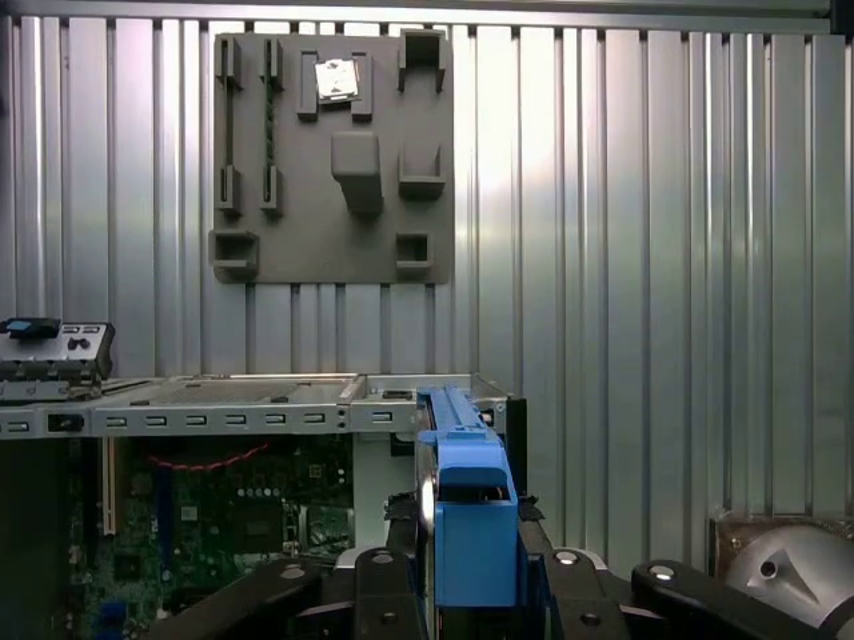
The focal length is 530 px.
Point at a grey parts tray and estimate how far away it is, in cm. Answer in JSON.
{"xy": [339, 172], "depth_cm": 32.6}
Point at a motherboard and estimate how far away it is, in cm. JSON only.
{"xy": [208, 507], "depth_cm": 44.6}
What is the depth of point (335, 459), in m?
0.450
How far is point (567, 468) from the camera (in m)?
0.479
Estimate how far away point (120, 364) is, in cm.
45.9
